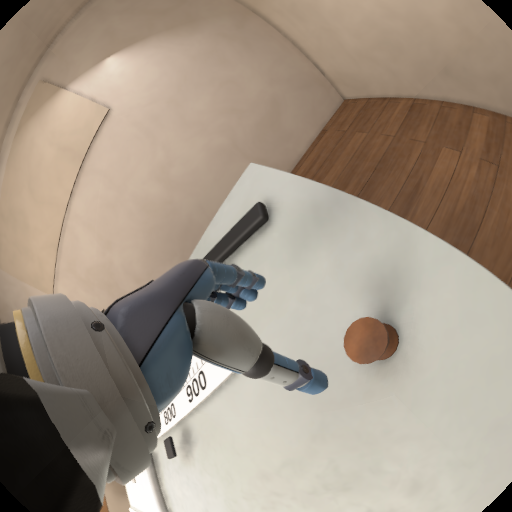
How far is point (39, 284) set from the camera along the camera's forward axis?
1.193 metres

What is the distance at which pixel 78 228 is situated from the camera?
4.020 ft

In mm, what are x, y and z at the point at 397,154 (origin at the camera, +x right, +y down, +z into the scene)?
(861, -617, 937)

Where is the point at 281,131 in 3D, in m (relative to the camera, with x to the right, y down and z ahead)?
(0.214, -1.044, 1.500)

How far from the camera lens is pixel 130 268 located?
1.588 metres

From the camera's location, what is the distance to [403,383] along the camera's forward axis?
12.3 centimetres

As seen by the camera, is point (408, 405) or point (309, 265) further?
point (309, 265)

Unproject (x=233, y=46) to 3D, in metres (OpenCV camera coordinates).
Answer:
(-0.171, -1.596, 0.977)

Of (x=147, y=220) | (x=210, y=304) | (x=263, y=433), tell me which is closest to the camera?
(x=210, y=304)

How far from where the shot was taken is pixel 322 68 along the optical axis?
123.7cm

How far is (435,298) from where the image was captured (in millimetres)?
131

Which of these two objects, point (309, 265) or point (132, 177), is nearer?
point (309, 265)

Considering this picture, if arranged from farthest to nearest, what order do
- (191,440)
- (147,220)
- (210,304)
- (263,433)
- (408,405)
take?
(147,220) → (191,440) → (263,433) → (408,405) → (210,304)

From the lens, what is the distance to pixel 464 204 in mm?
572

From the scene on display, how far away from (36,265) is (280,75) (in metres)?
2.730

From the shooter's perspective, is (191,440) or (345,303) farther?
(191,440)

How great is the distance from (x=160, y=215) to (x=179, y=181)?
309 mm

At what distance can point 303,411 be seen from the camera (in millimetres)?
181

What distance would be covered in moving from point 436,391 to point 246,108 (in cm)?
175.5

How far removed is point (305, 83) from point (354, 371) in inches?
79.40

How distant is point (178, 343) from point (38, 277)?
2.339 metres

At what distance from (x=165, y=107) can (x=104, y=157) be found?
1.864 ft

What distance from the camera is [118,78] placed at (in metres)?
0.819
